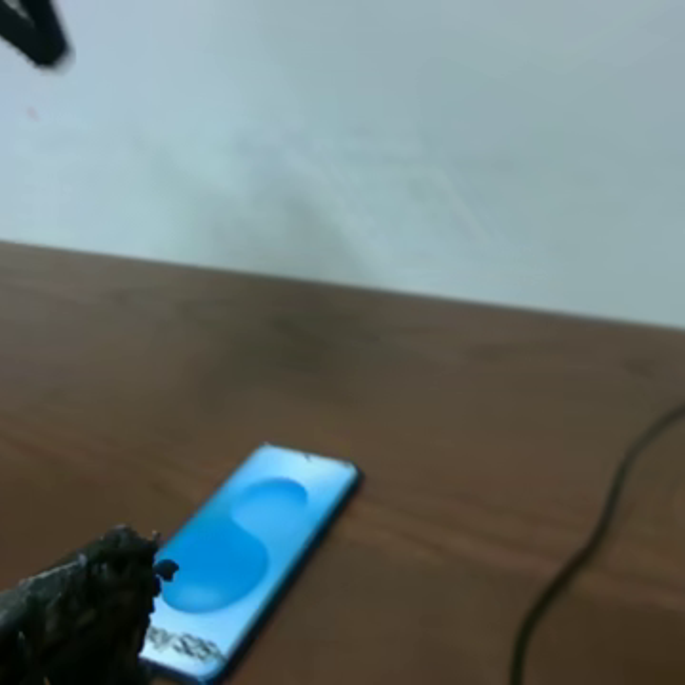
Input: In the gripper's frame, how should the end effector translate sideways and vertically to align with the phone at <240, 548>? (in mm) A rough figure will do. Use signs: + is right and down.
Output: -106, 168
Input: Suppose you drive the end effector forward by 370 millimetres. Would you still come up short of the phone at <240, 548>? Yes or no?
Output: no
